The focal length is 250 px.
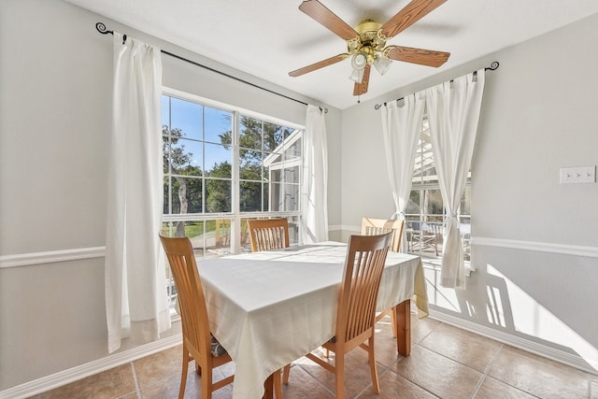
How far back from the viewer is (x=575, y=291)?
1.85 m

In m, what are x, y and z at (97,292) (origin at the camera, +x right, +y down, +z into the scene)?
(-1.47, 0.68, 1.79)

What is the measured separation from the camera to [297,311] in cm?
115

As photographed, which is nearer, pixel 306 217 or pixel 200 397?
pixel 200 397

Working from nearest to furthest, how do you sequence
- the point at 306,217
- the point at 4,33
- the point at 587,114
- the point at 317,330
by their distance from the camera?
the point at 317,330 → the point at 4,33 → the point at 587,114 → the point at 306,217

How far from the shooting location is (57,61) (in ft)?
5.44

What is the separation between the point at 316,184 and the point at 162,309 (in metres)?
2.08

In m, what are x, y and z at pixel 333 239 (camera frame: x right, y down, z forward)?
(0.50, 0.59, 3.60)

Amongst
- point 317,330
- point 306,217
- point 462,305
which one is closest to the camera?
point 317,330

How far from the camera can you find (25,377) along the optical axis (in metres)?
1.56

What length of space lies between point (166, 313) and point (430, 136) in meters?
2.97

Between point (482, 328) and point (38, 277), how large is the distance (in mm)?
3529

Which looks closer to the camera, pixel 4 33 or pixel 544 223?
pixel 4 33

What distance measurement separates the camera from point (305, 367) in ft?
5.97

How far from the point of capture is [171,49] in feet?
7.00

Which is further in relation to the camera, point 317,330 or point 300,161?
point 300,161

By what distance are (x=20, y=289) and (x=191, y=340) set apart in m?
1.18

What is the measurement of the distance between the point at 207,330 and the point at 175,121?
1842 millimetres

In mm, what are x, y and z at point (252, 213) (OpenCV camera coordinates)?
(-518, 157, 2754)

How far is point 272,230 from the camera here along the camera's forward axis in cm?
246

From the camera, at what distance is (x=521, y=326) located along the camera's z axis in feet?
6.80

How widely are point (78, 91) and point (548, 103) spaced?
357 centimetres

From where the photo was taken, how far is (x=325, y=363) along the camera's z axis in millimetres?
1377
